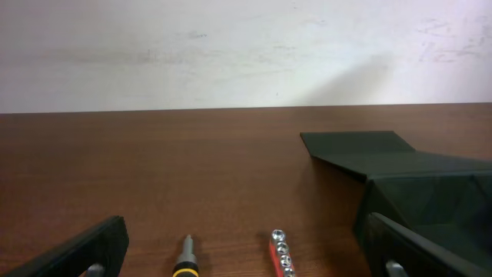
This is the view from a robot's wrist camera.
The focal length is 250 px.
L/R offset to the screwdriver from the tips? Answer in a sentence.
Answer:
My estimate is 60 mm left.
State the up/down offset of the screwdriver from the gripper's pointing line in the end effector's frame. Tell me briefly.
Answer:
144 mm down.
